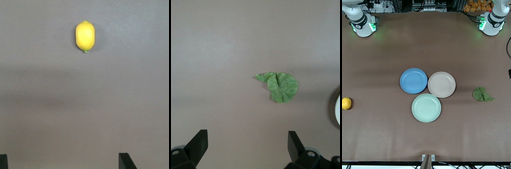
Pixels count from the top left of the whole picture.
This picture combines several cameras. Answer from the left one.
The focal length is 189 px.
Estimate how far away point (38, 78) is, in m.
0.644
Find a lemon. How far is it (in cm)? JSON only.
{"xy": [85, 35], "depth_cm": 54.8}
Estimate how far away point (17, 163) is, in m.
0.719
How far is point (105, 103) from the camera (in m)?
0.650
